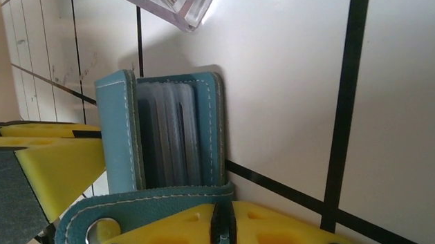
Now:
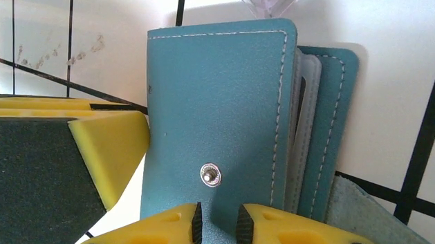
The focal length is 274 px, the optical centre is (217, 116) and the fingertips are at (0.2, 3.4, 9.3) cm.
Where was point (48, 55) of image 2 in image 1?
[68, 73]
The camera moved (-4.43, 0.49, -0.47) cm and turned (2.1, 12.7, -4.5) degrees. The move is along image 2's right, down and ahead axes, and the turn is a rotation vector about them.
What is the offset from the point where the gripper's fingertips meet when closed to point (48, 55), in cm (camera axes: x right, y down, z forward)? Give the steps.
In image 1: (68, 73)
Lens distortion: small
Corrected for the turn = (68, 73) rotated by (-2.1, -12.7, 4.5) degrees = (-17, 61)
Parallax in x = -17 - 48 = -65 px
Pixels from centre = -17 - 217 = -234 px
Depth = (focal length · move right - pixels from centre · move ahead) / parallax = (274 · (-4.43) - (-234) · (-0.47)) / (-65) = (-1213.82 - 109.98) / (-65) = -1323.8 / (-65) = 20.4 cm
Right of the camera ≈ -12.8 cm
Down from the camera ≈ -4.5 cm
From the fingertips = (right, down, depth) - fingertips = (-12.8, -4.5, 20.4) - (0.2, 3.4, 9.3) = (-13.0, -7.9, 11.1) cm
Between the fingers? no
